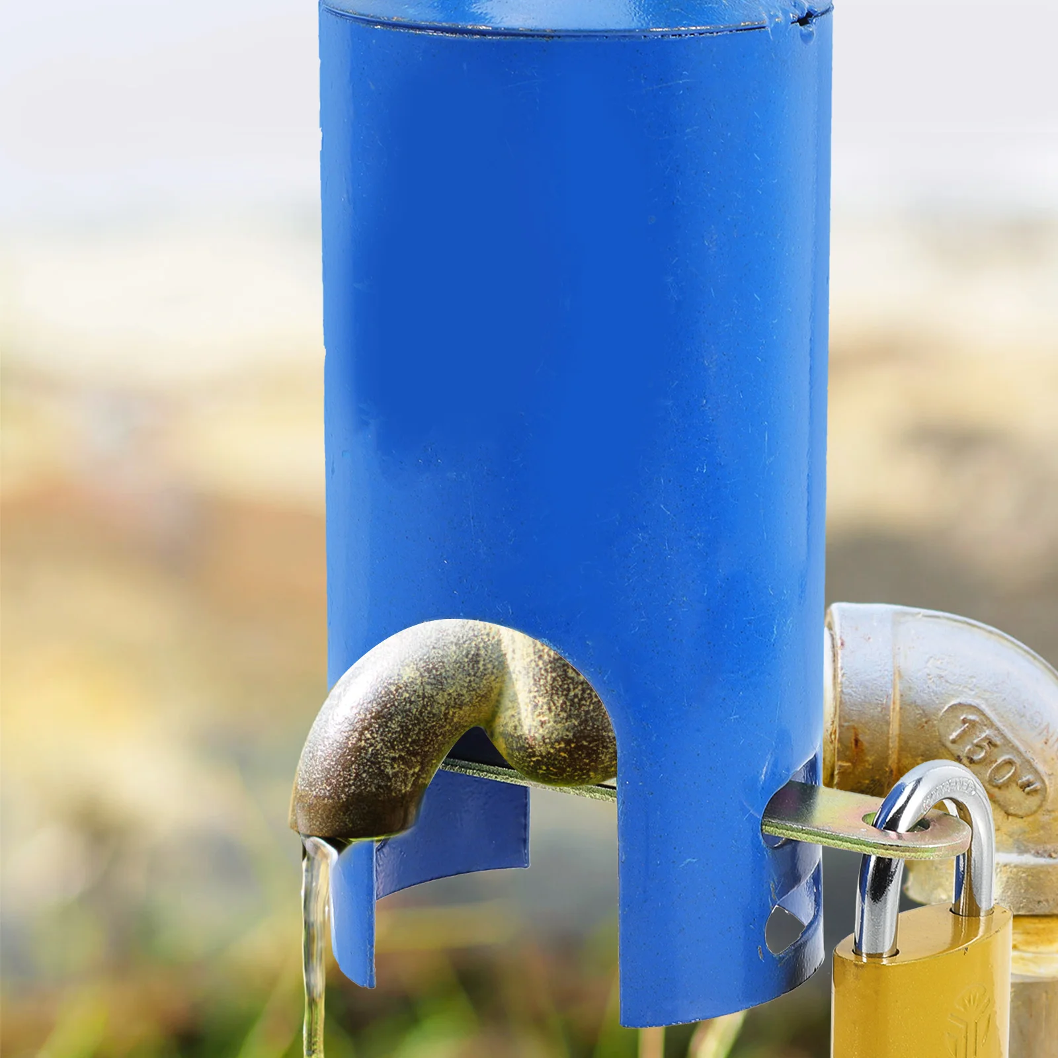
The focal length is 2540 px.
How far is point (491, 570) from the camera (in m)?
0.495
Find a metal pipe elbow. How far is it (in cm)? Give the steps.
Pixel: (433, 715)
Edges: (299, 766), (588, 684)
Size in the image = √((588 − 299)² + (766 − 684)²) = 300 px
True size ≈ 5.9 cm
Depth = focal length × true size ÷ size in the image = 2540 × 5.9 ÷ 300 = 50.0 cm
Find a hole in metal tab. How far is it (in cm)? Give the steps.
Pixel: (916, 828)
Edges: (863, 818), (929, 826)
Size in the image = √((929 − 863)² + (826 − 818)²) = 66 px
True size ≈ 1.3 cm
Depth = focal length × true size ÷ size in the image = 2540 × 1.3 ÷ 66 = 50.0 cm
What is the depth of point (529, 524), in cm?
49.0
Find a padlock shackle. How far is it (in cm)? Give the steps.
Pixel: (891, 871)
Edges: (865, 955), (971, 772)
Size in the image = √((971 − 865)² + (955 − 772)²) = 211 px
True size ≈ 4.3 cm
Depth = focal length × true size ÷ size in the image = 2540 × 4.3 ÷ 211 = 51.8 cm
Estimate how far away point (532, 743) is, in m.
0.508
